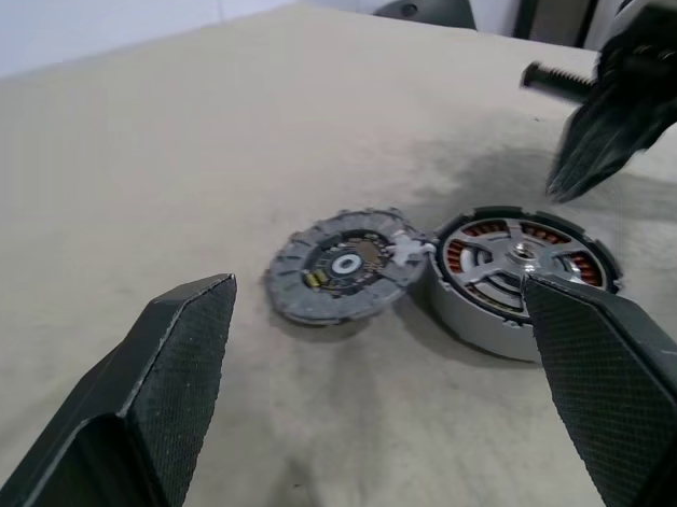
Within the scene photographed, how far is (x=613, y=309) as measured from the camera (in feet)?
0.24

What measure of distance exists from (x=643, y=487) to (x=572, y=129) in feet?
0.62

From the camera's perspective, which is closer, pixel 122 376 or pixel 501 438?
pixel 122 376

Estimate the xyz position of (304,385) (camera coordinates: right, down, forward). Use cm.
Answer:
(-1.5, 6.0, 18.8)

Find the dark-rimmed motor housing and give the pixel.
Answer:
(521, 276)

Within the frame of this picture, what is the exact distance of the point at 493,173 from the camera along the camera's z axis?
320 mm

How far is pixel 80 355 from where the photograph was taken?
0.662ft

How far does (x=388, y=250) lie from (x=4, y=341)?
202 mm

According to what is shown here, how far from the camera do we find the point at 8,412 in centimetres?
18.1

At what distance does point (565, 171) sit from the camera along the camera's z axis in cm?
20.1

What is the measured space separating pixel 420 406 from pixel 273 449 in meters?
0.06

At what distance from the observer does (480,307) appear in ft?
0.62

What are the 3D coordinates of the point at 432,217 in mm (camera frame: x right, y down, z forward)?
(63, -24, 280)

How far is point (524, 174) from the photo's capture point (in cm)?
31.8

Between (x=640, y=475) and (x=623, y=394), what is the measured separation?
12 mm

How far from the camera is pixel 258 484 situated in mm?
158

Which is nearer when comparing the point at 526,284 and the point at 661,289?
the point at 526,284

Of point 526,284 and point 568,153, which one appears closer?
point 526,284
